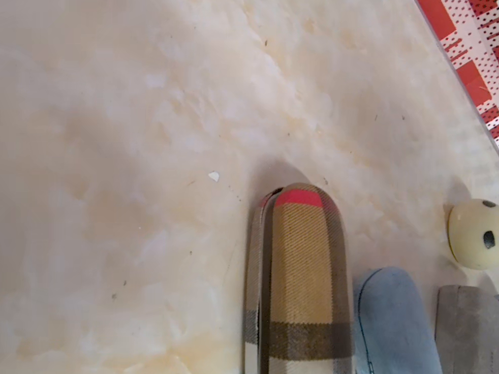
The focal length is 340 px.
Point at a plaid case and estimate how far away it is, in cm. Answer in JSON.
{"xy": [297, 280], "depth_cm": 17.7}
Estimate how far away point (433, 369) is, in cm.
23.4
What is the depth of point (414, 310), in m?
0.232
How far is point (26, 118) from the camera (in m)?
0.145
